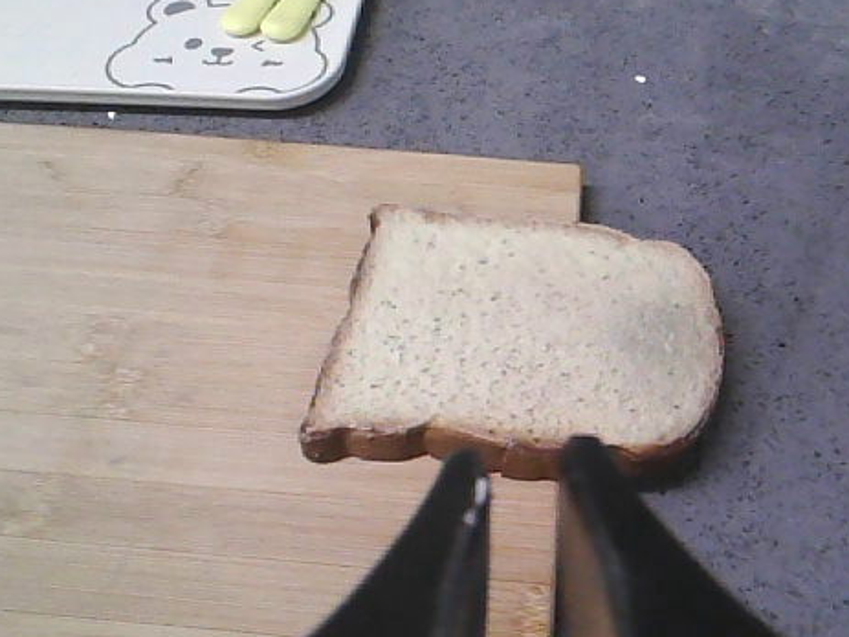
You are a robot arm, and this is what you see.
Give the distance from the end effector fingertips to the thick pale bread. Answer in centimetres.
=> roughly 20.6 centimetres
